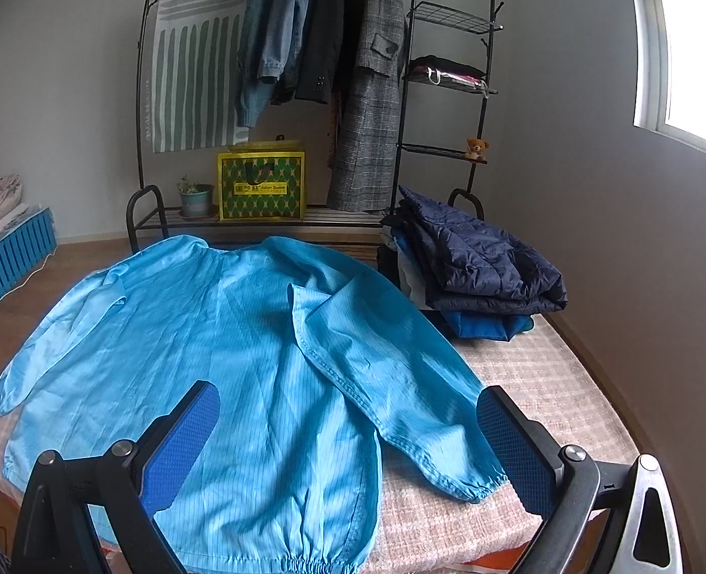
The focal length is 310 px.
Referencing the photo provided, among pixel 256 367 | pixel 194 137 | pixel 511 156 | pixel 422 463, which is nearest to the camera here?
pixel 422 463

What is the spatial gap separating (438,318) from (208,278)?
45.8cm

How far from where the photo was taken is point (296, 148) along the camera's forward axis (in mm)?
1121

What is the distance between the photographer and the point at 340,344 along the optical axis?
0.47 metres

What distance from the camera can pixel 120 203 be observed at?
1452 mm

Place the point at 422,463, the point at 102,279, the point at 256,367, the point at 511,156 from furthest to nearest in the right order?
the point at 511,156 → the point at 102,279 → the point at 256,367 → the point at 422,463

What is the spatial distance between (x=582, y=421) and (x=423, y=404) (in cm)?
29.2

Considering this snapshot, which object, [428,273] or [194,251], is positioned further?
[194,251]

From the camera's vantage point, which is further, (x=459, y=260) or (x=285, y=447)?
(x=459, y=260)

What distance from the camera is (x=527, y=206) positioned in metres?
1.36

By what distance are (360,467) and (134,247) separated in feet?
4.15

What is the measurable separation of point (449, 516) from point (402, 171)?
150.3cm

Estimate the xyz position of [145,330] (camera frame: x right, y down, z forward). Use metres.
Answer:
(-0.367, 0.076, 0.466)

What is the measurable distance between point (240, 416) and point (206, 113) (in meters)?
1.11

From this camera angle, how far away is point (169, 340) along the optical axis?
0.45 m

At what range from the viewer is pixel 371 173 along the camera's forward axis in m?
1.06

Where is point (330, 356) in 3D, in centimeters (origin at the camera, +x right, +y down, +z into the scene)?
(-3.3, 10.2, 45.3)

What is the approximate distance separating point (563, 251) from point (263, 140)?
1.38m

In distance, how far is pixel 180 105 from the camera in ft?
3.05

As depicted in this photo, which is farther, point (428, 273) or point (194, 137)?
point (194, 137)

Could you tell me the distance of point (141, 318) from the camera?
1.611ft

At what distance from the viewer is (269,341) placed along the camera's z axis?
47.6cm

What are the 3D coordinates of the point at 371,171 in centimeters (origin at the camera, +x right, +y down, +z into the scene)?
(6.7, -40.6, 105.6)
